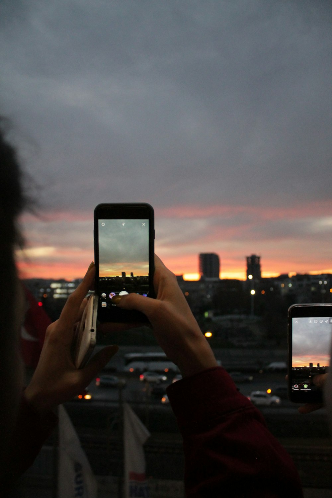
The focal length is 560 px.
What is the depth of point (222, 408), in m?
0.474
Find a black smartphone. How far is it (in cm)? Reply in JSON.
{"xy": [123, 257], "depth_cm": 66.5}
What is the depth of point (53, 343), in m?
0.575
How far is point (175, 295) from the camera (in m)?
0.556
